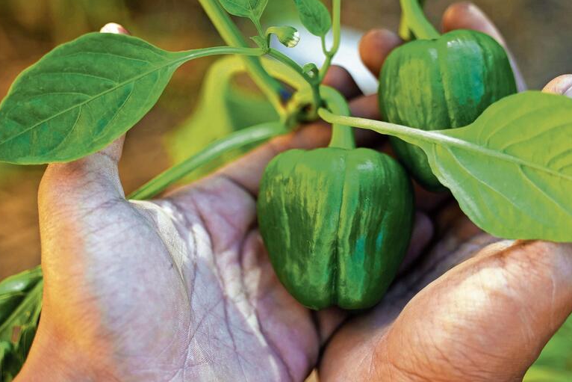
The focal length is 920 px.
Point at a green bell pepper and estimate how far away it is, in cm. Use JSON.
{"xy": [336, 220], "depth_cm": 33.8}
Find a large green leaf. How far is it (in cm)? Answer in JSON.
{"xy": [543, 173], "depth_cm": 29.7}
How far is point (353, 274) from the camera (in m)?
0.34
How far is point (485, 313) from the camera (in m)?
0.29
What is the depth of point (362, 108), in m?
0.43
